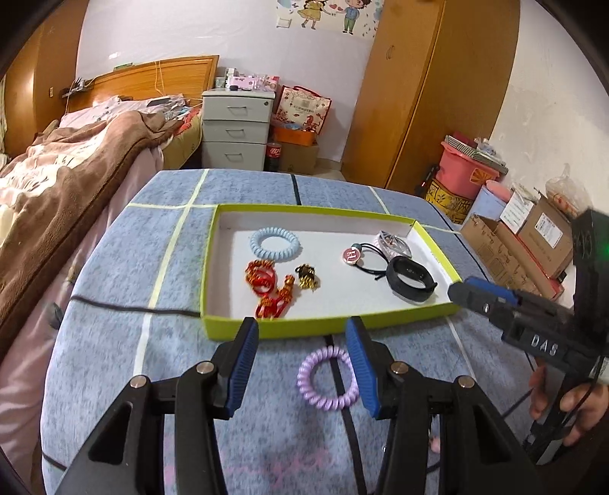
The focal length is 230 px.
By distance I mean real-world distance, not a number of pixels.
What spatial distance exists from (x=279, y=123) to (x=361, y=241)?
1.407m

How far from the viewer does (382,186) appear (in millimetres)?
1119

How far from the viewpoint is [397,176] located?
1047 mm

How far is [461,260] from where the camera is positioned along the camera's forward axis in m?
0.325

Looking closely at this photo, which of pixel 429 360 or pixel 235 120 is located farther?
pixel 235 120

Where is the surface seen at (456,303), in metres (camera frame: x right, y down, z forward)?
(0.124, 0.033, 0.154)

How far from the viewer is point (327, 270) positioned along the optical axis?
0.248m

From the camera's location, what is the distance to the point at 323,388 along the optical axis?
0.160m

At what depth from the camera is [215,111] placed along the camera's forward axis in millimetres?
1008

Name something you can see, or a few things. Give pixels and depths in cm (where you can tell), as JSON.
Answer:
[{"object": "green-rimmed tray", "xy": [281, 330], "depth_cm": 16.9}, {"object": "purple coil bracelet", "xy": [328, 376]}]

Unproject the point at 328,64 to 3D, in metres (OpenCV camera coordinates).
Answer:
(0.195, -1.407, 1.213)

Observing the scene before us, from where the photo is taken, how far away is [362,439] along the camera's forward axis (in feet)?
0.425

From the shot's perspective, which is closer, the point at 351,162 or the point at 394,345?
the point at 394,345

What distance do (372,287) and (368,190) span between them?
0.248 metres

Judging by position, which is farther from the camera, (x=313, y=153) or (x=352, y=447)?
(x=313, y=153)

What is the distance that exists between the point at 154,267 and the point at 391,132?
3.918 ft

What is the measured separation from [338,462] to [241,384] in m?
0.109

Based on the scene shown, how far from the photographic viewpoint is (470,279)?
0.583 ft
